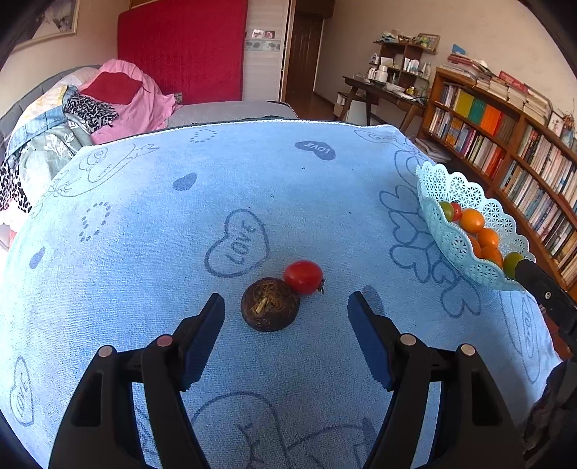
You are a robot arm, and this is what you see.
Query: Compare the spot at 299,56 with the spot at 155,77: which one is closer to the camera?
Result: spot at 155,77
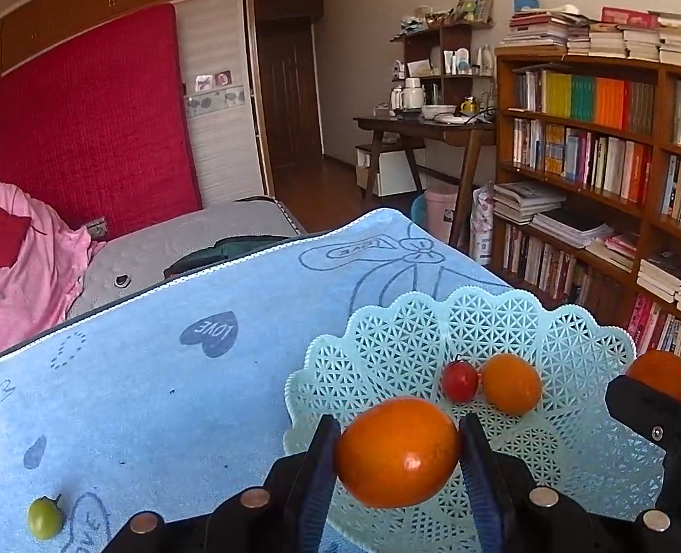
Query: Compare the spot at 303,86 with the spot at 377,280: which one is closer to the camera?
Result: spot at 377,280
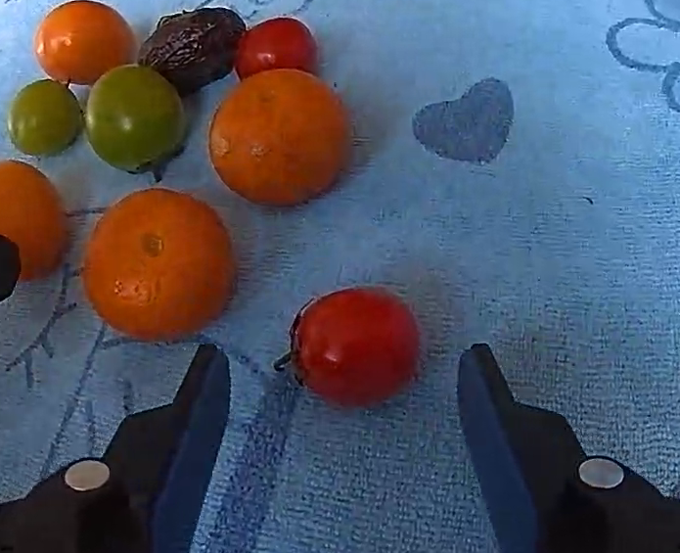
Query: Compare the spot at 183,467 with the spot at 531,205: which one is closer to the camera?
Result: spot at 183,467
